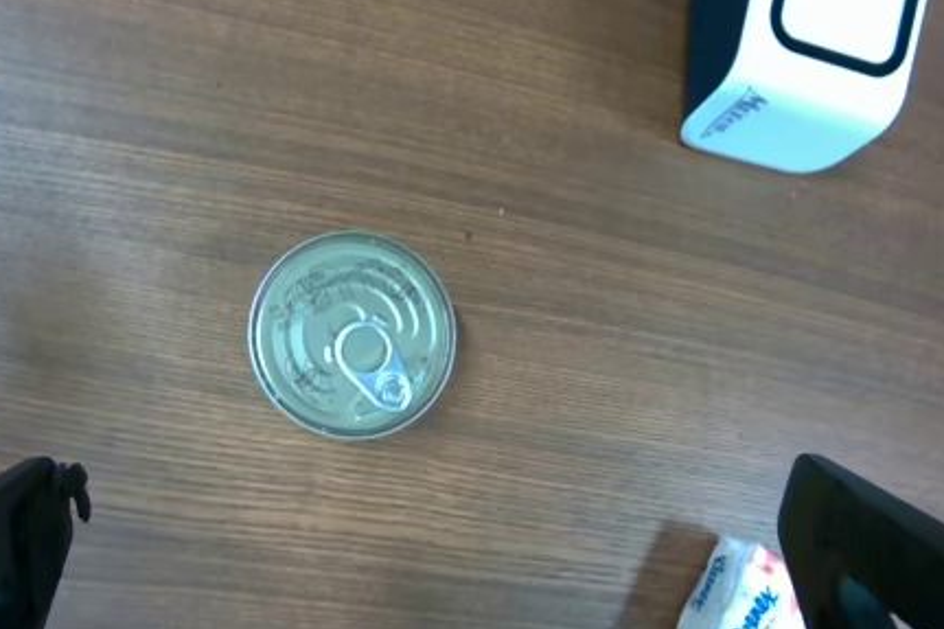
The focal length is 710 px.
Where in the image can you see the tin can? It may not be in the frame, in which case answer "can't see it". 355,336
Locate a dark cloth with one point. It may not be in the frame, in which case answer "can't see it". can't see it
